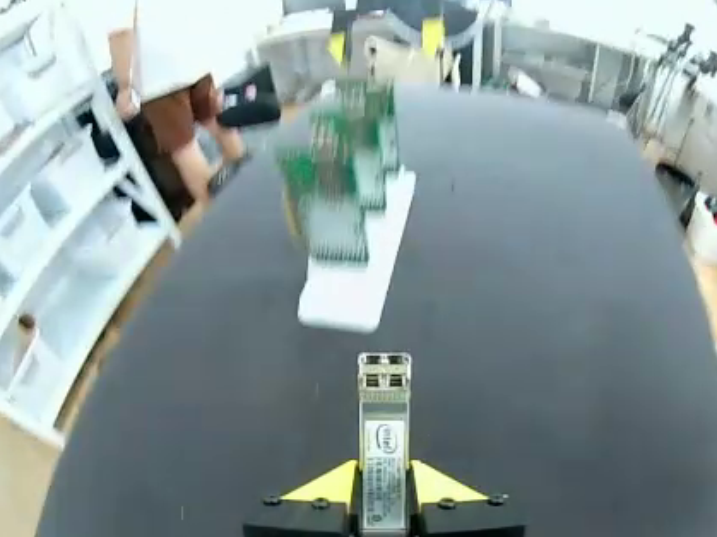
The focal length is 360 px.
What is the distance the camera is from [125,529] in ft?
0.669

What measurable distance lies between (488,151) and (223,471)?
0.536 metres

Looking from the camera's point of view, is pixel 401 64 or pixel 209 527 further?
pixel 401 64

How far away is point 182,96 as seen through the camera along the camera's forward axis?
3.972 ft

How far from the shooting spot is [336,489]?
8.4 centimetres

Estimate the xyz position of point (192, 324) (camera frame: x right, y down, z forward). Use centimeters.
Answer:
(-17.9, 5.4, 35.6)

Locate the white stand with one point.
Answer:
(351,274)

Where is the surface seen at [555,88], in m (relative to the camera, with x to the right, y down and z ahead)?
(1.519, -1.537, 2.335)

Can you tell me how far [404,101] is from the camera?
68.8 centimetres

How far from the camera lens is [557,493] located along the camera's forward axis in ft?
0.632

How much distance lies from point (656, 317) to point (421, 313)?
255 mm

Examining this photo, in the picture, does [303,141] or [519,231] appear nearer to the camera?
[519,231]

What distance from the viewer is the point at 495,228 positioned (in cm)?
39.1

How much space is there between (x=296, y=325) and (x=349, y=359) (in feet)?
0.217

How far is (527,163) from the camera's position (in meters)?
0.482

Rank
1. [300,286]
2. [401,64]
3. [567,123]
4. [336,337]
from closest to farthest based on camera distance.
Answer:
1. [336,337]
2. [300,286]
3. [567,123]
4. [401,64]

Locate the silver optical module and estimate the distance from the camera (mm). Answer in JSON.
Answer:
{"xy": [380, 436], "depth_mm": 97}

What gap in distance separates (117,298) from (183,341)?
134.0 centimetres

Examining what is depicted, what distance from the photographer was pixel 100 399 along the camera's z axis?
0.303 meters
